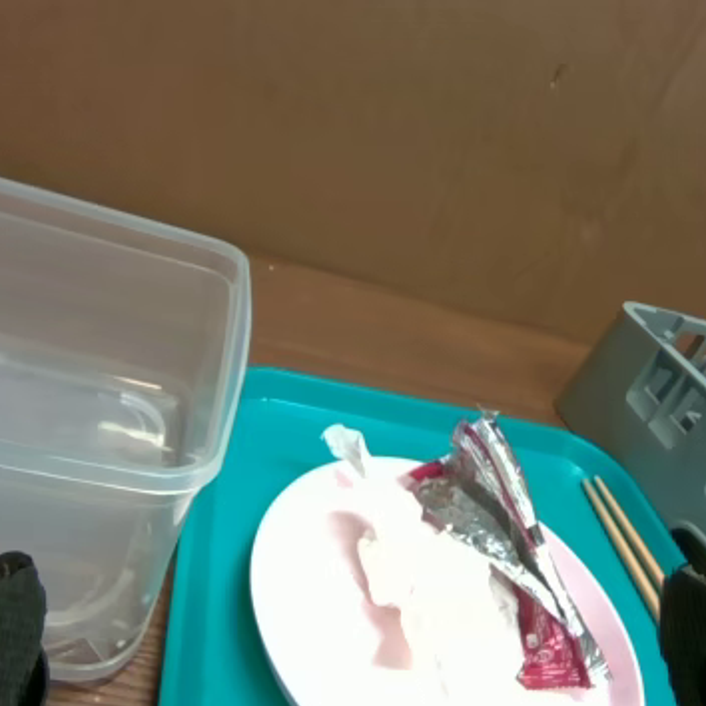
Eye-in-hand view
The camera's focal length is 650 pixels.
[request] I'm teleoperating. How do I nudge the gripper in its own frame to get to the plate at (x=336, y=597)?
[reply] left 8 millimeters; down 151 millimeters; forward 144 millimeters
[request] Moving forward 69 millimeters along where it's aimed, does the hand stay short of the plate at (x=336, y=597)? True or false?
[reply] true
